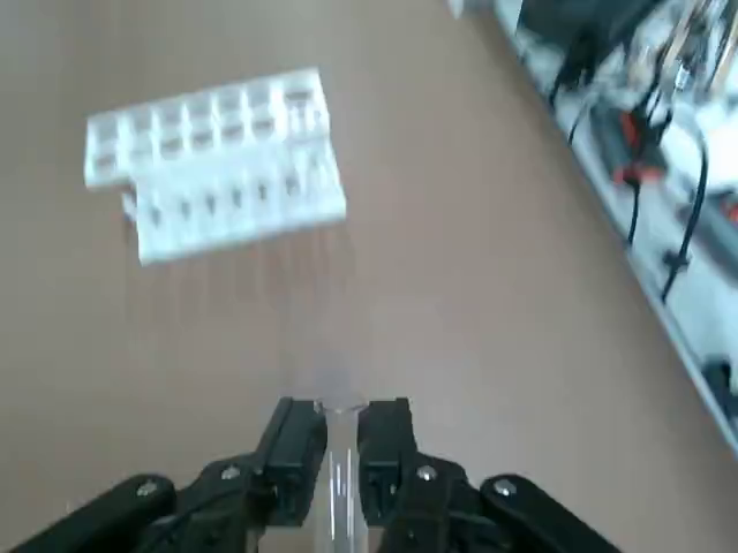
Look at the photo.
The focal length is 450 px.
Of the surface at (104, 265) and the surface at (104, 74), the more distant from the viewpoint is the surface at (104, 74).
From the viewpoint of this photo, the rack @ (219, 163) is 42.9 cm away.
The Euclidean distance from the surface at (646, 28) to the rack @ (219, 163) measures 53.7 cm.
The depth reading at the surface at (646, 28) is 54.6 cm.
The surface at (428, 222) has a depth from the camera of 45.7 cm.
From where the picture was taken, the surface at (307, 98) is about 41.1 cm away.
